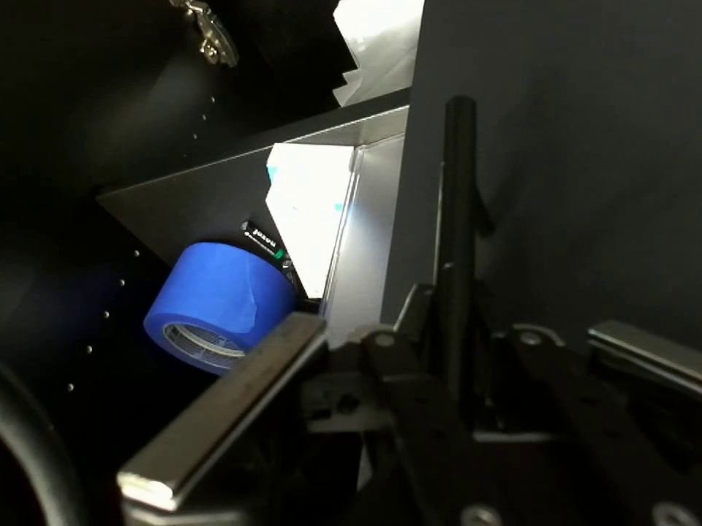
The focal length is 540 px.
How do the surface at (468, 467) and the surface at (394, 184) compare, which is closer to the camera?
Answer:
The surface at (468, 467)
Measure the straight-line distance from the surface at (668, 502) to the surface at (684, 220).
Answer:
About 13.3 centimeters
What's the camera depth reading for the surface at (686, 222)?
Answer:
About 17.7 centimeters
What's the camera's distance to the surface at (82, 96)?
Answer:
About 48.5 centimeters
